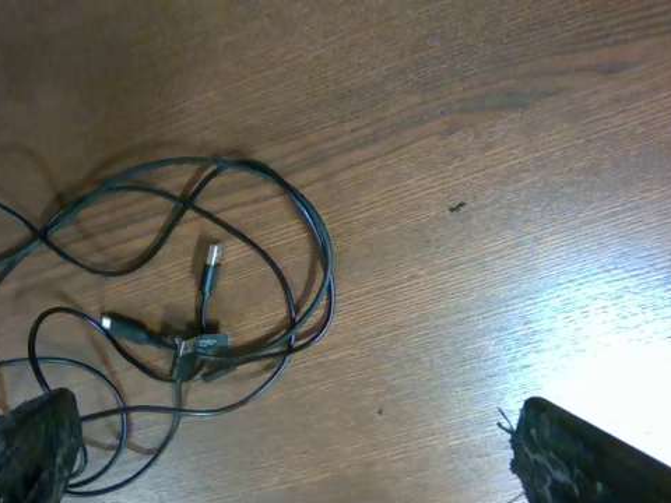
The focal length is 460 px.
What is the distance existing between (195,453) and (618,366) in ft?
0.88

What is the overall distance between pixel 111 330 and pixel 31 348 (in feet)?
0.19

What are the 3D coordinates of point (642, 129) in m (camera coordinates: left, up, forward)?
(-0.171, 0.069, 0.265)

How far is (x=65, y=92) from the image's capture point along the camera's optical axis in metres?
0.26

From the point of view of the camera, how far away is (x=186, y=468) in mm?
294

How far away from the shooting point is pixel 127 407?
0.29 m

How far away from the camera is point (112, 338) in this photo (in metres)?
0.28

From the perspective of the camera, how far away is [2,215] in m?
0.27

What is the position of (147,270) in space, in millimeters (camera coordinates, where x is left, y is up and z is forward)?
(118, -12, 276)

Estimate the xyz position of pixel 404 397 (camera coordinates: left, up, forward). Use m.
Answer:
(-0.042, -0.091, 0.286)

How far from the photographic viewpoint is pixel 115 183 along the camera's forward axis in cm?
26.9

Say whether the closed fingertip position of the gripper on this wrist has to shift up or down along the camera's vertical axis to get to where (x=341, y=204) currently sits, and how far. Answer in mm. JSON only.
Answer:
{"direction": "up", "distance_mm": 62}

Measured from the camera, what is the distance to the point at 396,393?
0.937ft

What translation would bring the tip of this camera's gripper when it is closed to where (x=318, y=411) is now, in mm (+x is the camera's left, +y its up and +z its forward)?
(4, -67, 193)

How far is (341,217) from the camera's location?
27.1 centimetres

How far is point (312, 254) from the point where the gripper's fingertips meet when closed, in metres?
0.18

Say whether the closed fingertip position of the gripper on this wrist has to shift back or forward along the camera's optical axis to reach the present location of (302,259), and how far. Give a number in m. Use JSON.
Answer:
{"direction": "forward", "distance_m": 0.180}

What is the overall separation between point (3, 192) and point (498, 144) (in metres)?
0.30

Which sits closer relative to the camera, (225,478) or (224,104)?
(224,104)

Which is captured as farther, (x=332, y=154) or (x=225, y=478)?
(x=225, y=478)

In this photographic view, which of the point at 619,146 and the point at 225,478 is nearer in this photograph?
the point at 619,146

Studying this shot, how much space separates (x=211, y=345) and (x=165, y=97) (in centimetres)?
15.4

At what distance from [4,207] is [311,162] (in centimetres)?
19.6

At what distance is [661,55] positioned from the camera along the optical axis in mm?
261

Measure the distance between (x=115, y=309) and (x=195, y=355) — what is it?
5.9 cm
